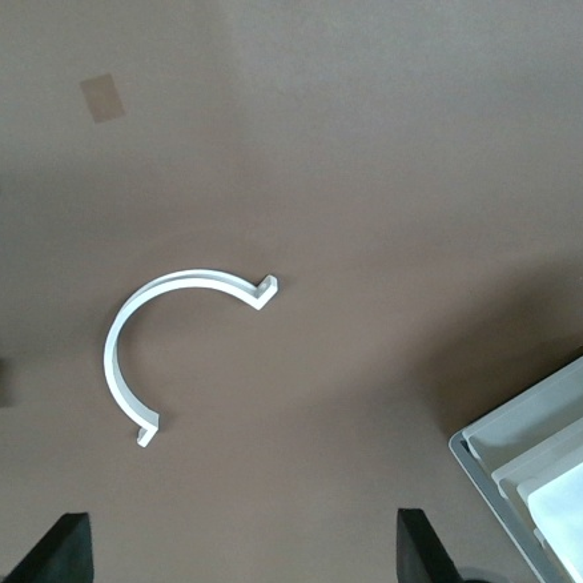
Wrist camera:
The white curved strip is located 11.2 inches from the end effector's fingertips.
